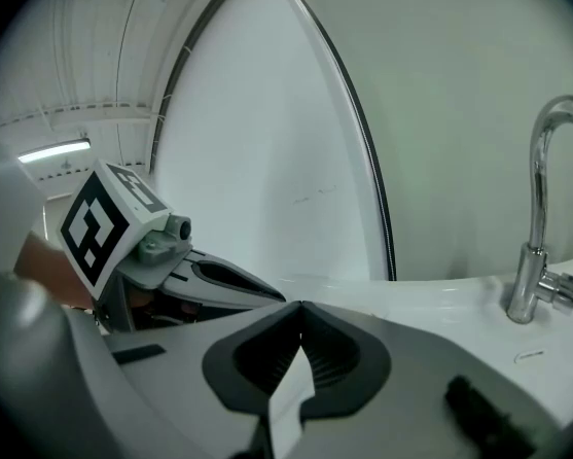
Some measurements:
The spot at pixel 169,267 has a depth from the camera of 10.2cm.
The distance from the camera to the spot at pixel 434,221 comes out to 28.6cm.
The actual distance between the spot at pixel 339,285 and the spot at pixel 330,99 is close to 39.0cm.
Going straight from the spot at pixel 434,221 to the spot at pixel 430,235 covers 3.6cm.
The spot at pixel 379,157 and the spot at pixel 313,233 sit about 26.7cm from each other.
